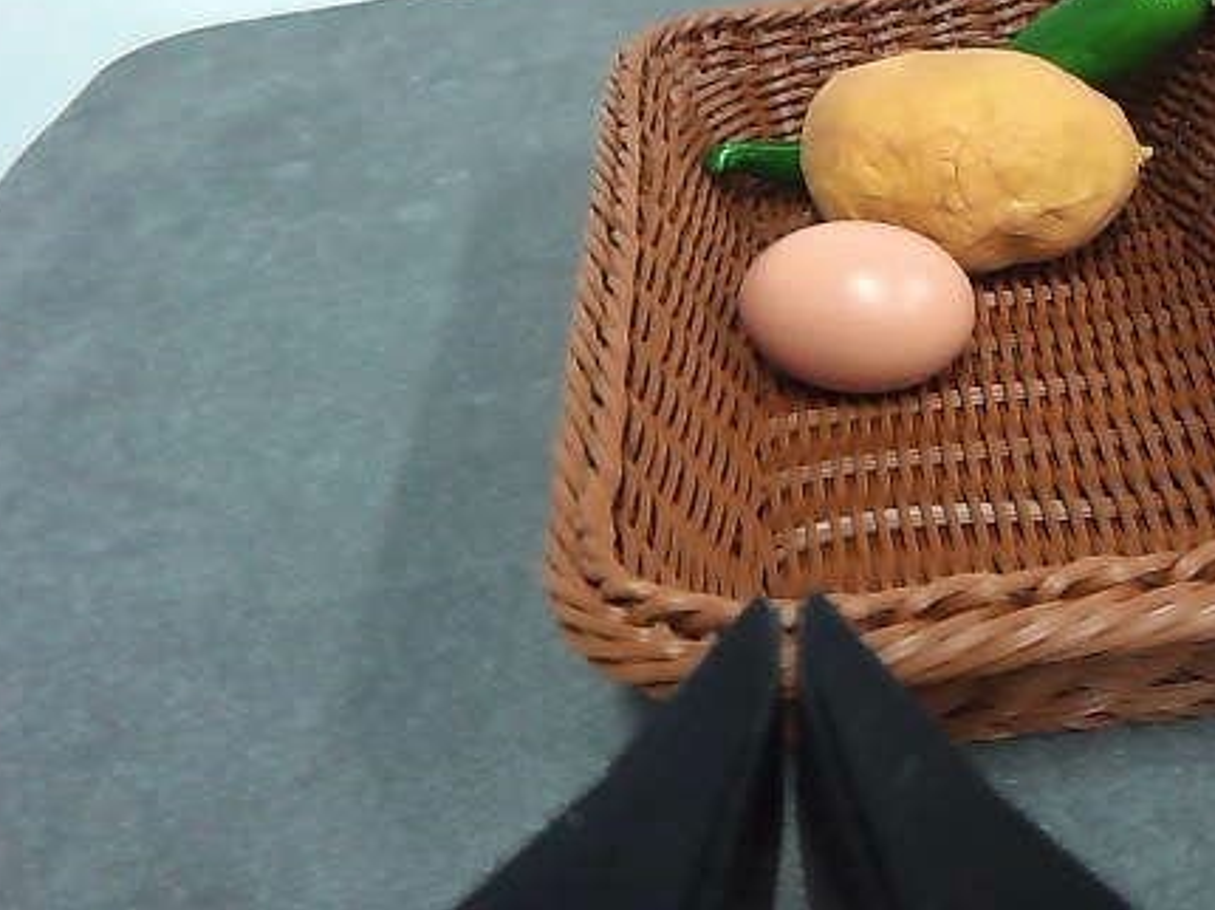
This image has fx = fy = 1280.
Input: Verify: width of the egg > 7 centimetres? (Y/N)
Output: N
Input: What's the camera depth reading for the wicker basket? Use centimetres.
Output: 19.4 centimetres
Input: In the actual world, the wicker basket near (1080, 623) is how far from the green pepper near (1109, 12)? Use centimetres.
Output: 24.0 centimetres
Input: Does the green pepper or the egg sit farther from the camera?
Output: the green pepper
